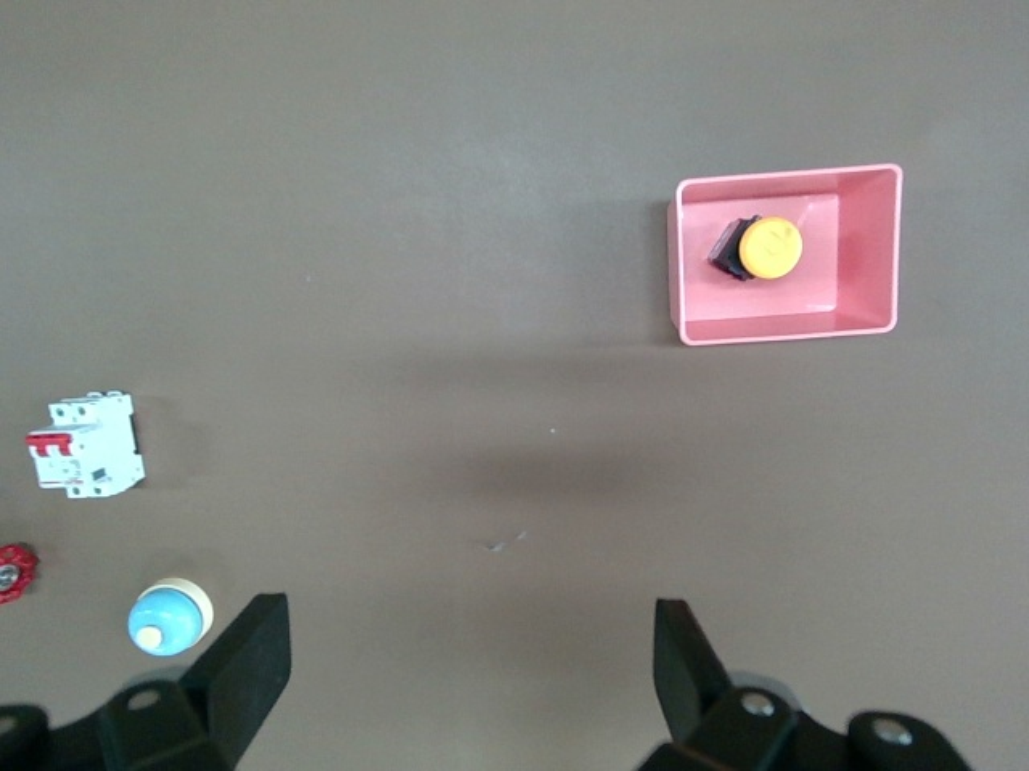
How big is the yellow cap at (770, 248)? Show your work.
Real size ≈ 3.9 cm
Endpoints: (770, 217), (770, 278)
Size in the image = 278 - 217 = 61 px
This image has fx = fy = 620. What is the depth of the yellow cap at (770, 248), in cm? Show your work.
Depth = focal length · real size / size in the image = 620 · 3.9 / 61 = 39.6 cm
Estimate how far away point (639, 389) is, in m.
0.502
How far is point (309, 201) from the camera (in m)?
0.482
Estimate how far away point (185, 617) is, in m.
0.522
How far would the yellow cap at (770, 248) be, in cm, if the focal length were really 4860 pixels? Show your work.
Depth = focal length · real size / size in the image = 4860 · 3.9 / 61 = 310.7 cm
